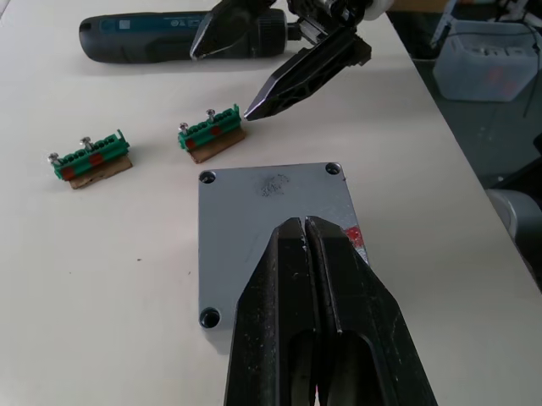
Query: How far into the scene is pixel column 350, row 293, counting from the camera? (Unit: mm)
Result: The camera is 63mm from pixel column 350, row 293.
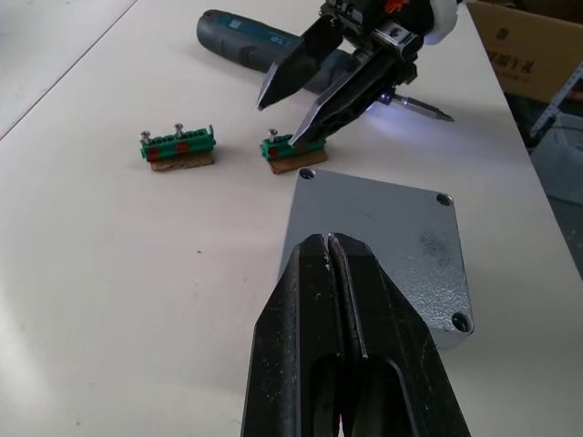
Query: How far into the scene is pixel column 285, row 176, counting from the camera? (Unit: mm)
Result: The camera is 247mm from pixel column 285, row 176.
